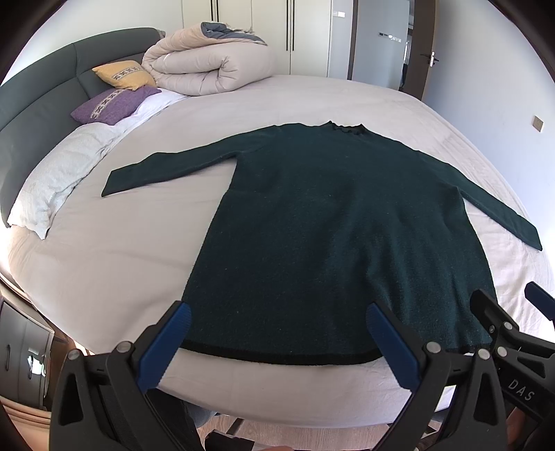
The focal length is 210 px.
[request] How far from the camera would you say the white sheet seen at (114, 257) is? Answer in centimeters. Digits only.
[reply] 25.6
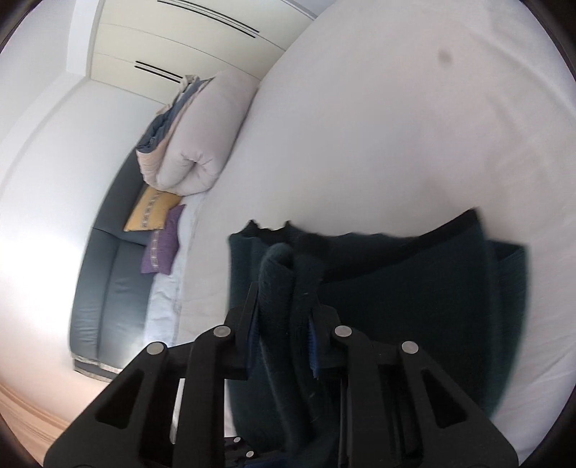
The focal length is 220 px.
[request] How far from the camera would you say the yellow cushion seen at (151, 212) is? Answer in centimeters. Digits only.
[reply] 140.2
